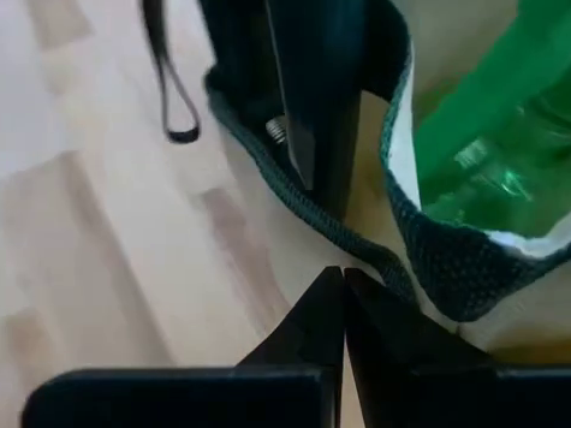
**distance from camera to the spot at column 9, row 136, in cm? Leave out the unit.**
21.7

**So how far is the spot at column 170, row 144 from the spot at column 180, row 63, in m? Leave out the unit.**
0.057

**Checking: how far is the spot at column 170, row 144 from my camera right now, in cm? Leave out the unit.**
21.9

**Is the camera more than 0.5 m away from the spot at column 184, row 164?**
no

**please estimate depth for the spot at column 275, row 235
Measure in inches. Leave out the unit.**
7.9

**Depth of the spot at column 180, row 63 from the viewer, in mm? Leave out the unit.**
240

